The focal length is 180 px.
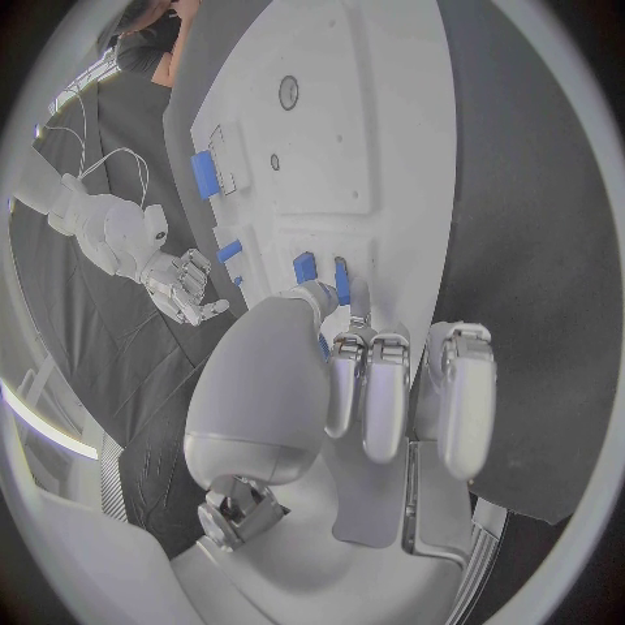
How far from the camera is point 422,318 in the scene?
0.123 m

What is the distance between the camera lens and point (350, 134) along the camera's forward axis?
0.287 feet

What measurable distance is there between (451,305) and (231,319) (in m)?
1.218

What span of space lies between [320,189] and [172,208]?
108.8cm

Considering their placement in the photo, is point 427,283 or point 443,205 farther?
point 427,283

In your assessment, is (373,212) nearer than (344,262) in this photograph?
Yes

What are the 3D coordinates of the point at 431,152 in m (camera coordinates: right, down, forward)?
(0.066, -0.072, 0.070)

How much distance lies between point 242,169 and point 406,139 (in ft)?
0.585

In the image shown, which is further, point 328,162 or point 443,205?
point 328,162

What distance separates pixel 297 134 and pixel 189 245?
102.2 centimetres

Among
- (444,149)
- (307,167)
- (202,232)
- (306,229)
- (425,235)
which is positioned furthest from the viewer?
(202,232)

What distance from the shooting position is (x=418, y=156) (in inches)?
2.97

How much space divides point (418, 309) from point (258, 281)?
22.0 cm

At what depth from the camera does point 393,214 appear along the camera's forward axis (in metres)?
0.103

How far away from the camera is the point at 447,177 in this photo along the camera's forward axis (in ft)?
0.232

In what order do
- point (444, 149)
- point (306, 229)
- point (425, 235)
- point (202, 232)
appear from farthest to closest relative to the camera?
1. point (202, 232)
2. point (306, 229)
3. point (425, 235)
4. point (444, 149)

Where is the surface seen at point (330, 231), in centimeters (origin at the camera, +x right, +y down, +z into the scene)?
(1.3, -5.7, 14.4)

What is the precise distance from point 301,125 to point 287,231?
0.087 meters

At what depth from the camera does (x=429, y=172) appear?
0.250 feet

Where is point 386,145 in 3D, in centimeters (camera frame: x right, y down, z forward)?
(4.4, -8.3, 8.4)

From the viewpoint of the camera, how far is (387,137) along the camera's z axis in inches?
3.18

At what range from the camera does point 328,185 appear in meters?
0.116

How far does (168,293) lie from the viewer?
21.5cm
